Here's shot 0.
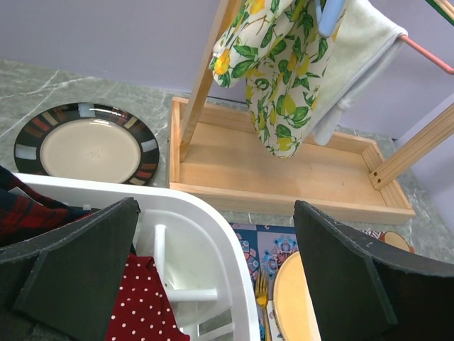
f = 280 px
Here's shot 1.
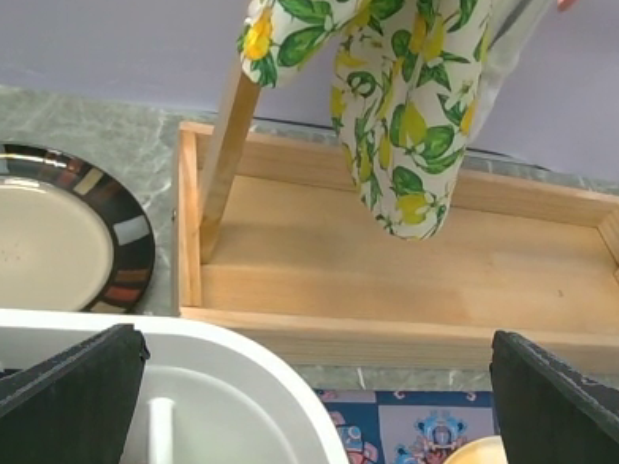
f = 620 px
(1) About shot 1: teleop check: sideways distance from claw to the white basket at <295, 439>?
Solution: left 18 mm
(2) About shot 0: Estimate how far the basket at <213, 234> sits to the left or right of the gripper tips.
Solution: left 10 mm
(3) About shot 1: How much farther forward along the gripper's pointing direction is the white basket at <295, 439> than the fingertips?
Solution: 56 mm
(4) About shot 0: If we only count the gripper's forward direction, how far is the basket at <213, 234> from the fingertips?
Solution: 68 mm
